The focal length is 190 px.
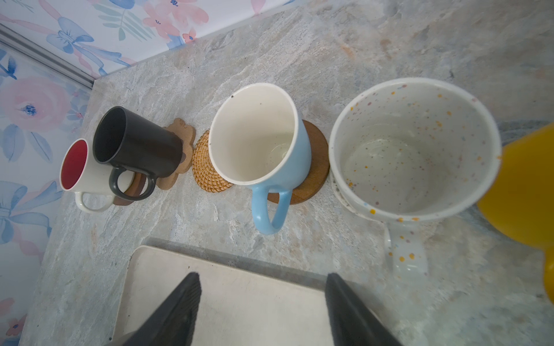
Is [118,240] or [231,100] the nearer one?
[231,100]

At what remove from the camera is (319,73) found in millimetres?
272

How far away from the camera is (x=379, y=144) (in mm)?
207

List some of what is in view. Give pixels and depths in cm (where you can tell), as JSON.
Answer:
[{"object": "yellow mug", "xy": [524, 185]}, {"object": "speckled mug", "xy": [413, 150], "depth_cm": 19.2}]

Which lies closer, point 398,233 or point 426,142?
point 398,233

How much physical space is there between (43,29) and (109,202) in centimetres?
45.1

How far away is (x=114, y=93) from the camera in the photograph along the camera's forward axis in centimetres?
50.9

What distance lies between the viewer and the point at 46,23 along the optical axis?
0.444 metres

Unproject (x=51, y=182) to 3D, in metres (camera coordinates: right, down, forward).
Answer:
(-0.599, 0.025, 0.555)

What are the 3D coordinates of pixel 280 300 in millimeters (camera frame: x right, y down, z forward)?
(22, 139, 227)

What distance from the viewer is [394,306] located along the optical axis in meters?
0.186

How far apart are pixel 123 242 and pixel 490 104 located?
54.8 centimetres

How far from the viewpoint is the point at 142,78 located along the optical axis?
18.34 inches

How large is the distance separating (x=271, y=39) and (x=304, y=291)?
0.349 meters

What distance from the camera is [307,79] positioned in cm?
27.9

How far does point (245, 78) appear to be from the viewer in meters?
0.330

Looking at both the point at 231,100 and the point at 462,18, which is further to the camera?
the point at 462,18

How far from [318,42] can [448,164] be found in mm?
227
